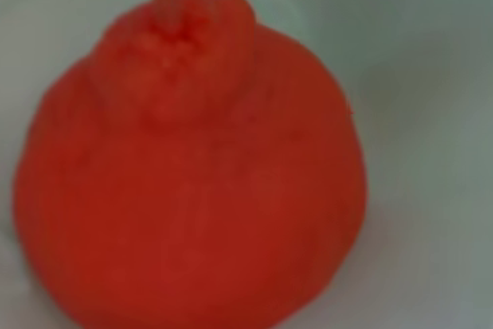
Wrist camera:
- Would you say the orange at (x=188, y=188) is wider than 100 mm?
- nope
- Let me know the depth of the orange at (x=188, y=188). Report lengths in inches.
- 6.6 in from the camera.
